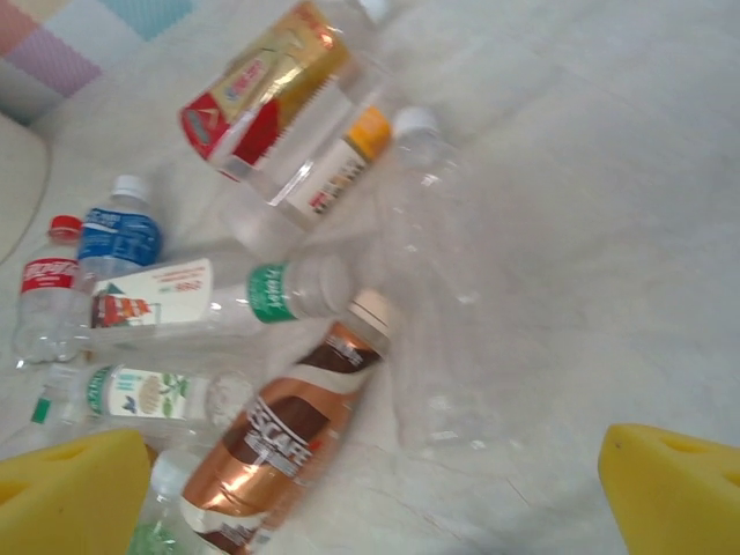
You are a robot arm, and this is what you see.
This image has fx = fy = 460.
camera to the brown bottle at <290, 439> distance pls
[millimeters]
roughly 242 millimeters

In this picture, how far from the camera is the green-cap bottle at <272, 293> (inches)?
roughly 11.2 inches

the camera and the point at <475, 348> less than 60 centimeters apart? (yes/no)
yes

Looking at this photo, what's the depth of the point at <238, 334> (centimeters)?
roughly 31.2 centimeters

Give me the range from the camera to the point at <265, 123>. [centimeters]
roughly 34.6 centimeters

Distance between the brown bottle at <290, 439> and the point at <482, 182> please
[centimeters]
roughly 19.3 centimeters

